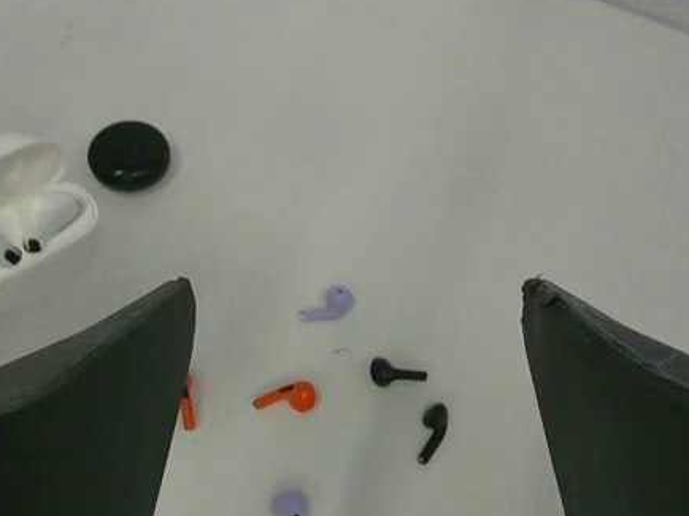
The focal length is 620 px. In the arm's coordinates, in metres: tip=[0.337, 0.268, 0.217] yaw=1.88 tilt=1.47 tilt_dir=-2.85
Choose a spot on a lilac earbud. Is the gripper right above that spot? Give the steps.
Lilac earbud: pixel (338, 297)
Going straight down, the gripper lands at: (308, 466)
Offset right in the image: about 0.013 m
Offset up in the image: about 0.090 m
Image right, in the arm's axes = (cos(yaw), sin(yaw)) = (cos(1.88), sin(1.88)) = (-0.304, 0.953)
Image up, in the arm's axes = (-sin(yaw), cos(yaw)) = (-0.953, -0.304)
Move = offset right * image right + offset up * image up = 0.013 * (-0.304, 0.953) + 0.090 * (-0.953, -0.304) = (-0.090, -0.015) m
Goal = tip + move = (0.337, 0.268) + (-0.090, -0.015) = (0.247, 0.253) m
Distance to move = sqrt((-0.090)^2 + (-0.015)^2) = 0.091 m
Lined up (within 0.02 m)? 0.091 >= 0.02, so no
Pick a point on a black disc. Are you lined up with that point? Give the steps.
Black disc: pixel (130, 151)
Going straight down, the gripper lands at: (308, 466)
Offset right in the image: about -0.118 m
Offset up in the image: about 0.175 m
Image right, in the arm's axes = (cos(yaw), sin(yaw)) = (cos(1.88), sin(1.88)) = (-0.304, 0.953)
Image up, in the arm's axes = (-sin(yaw), cos(yaw)) = (-0.953, -0.304)
Move = offset right * image right + offset up * image up = -0.118 * (-0.304, 0.953) + 0.175 * (-0.953, -0.304) = (-0.131, -0.166) m
Goal = tip + move = (0.337, 0.268) + (-0.131, -0.166) = (0.206, 0.102) m
Distance to move = sqrt((-0.131)^2 + (-0.166)^2) = 0.211 m
Lined up (within 0.02 m)? 0.211 >= 0.02, so no
